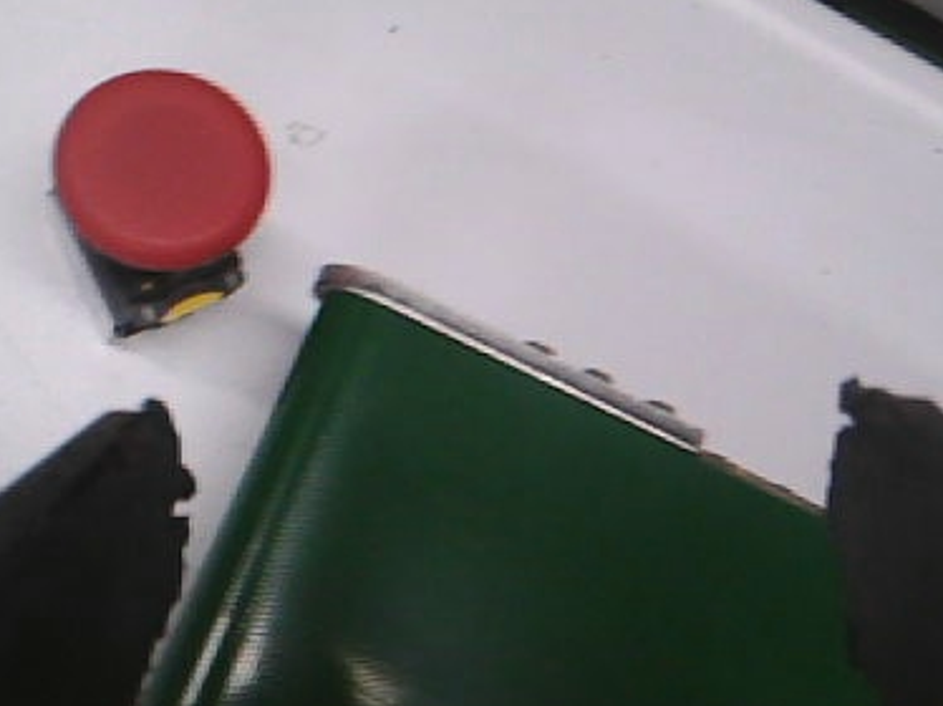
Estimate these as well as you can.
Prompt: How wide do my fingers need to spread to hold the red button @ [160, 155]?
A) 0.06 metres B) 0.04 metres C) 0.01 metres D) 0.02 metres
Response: B)

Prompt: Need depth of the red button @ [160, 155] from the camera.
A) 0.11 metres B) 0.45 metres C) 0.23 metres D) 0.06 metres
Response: C)

